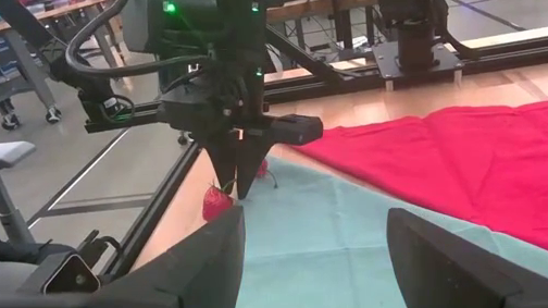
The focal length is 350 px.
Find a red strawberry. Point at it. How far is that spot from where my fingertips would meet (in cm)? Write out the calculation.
Where the fingertips would meet: at (320, 227), depth ≈ 10.9 cm
Red strawberry: at (216, 200), depth ≈ 37.3 cm
Ahead = object depth − fingertip depth = 37.3 − 10.9 = 26.4 cm
Right of the fingertips ≈ -8.4 cm
Down from the fingertips ≈ 1.7 cm
Distance = √(ahead² + right² + down²) = √(26.4² + (-8.4)² + 1.7²) = 27.8 cm
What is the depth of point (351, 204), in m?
0.35
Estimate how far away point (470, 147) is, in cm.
38.6
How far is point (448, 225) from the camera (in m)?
0.30
